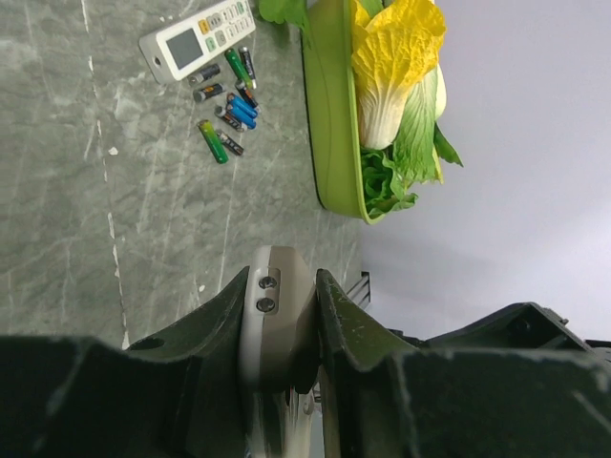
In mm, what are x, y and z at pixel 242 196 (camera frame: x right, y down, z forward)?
(-66, -38, 401)

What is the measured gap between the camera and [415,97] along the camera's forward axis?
554mm

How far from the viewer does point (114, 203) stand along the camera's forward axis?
25.8 centimetres

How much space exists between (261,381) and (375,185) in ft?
1.635

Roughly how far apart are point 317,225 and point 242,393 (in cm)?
49.6

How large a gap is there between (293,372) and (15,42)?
230 millimetres

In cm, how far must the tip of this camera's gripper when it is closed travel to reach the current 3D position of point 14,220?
16.2

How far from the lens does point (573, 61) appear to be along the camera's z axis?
63.9cm

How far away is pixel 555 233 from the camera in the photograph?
692 mm

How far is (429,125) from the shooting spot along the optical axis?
57.4cm

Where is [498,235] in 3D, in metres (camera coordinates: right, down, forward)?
(0.384, 0.007, 0.732)

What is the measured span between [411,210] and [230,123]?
52.3 cm

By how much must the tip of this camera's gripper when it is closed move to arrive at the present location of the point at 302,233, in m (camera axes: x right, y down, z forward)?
(0.003, -0.015, 0.390)

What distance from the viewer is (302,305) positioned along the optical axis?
116mm

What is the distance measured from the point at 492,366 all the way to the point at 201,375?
45mm

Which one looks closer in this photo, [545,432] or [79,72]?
[545,432]

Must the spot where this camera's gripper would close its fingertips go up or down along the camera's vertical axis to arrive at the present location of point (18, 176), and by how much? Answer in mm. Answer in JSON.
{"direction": "up", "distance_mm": 48}

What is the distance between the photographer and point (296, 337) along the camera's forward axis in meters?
0.108

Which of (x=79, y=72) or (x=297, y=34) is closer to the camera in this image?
(x=79, y=72)

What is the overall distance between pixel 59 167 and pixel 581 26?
2.627ft

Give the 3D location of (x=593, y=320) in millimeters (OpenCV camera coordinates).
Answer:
(541, 166, 691)

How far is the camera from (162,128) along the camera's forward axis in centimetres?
29.7

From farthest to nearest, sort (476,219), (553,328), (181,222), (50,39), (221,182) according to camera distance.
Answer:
1. (476,219)
2. (221,182)
3. (181,222)
4. (50,39)
5. (553,328)

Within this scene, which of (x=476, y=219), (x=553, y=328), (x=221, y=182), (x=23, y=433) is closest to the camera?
(x=23, y=433)

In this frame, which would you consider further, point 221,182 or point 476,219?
point 476,219

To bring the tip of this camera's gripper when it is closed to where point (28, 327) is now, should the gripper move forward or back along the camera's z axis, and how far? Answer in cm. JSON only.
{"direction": "forward", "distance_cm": 5.9}

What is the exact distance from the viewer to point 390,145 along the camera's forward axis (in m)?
0.609
